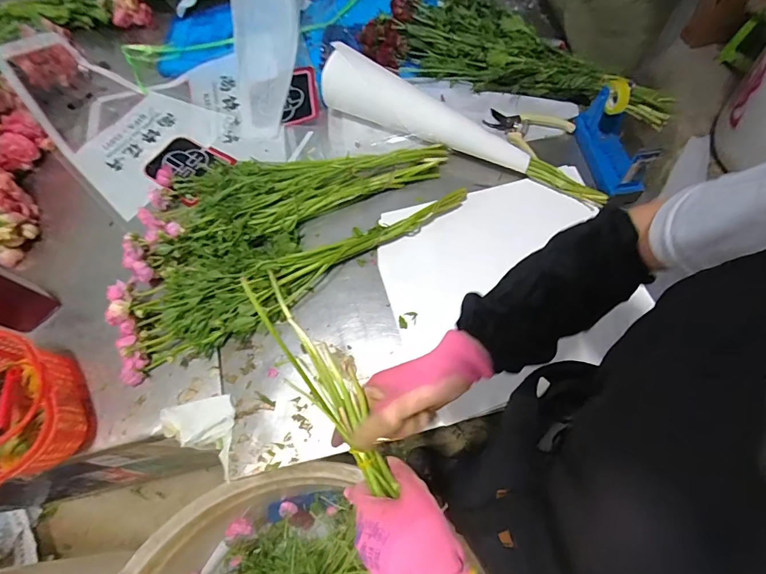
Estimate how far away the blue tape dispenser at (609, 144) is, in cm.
73.3
